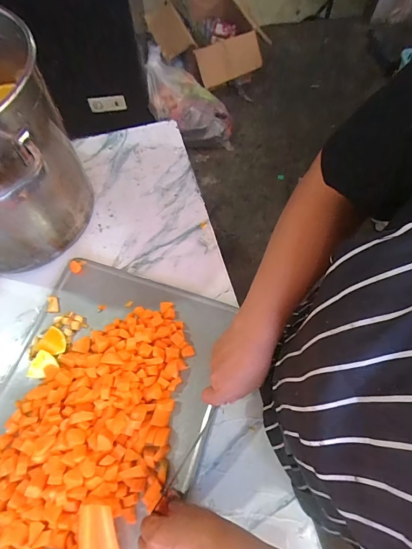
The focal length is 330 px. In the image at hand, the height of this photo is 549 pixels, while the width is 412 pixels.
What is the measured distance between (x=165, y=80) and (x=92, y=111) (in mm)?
368

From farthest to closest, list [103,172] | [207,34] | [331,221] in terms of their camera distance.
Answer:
1. [207,34]
2. [103,172]
3. [331,221]

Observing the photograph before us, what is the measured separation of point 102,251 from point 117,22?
1.03 metres

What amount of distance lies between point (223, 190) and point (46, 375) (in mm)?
1265

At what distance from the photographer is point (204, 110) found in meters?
1.47

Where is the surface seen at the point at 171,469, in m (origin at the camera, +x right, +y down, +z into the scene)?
(-0.049, 0.277, 0.468)

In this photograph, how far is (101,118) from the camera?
1531 millimetres

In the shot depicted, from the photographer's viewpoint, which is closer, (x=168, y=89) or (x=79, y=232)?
(x=79, y=232)

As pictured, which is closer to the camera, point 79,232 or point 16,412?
point 16,412

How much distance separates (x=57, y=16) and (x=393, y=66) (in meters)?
1.75

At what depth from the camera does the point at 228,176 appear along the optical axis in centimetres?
166.9

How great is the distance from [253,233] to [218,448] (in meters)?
1.06

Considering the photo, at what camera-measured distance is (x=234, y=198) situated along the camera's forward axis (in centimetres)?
159.5

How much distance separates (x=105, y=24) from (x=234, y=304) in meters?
1.20

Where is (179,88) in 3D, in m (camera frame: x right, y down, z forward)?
(-0.118, -0.826, 1.430)

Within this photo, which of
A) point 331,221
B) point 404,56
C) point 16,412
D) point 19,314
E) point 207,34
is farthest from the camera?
point 207,34

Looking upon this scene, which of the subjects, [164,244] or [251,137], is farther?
[251,137]

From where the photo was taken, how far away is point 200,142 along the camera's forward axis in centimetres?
153.7

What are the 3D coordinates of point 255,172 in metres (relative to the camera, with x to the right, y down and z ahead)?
(0.247, -0.504, 1.601)

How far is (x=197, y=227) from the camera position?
2.086 feet

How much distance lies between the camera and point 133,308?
567mm

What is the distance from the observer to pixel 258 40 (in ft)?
4.97

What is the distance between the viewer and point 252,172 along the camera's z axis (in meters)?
1.60
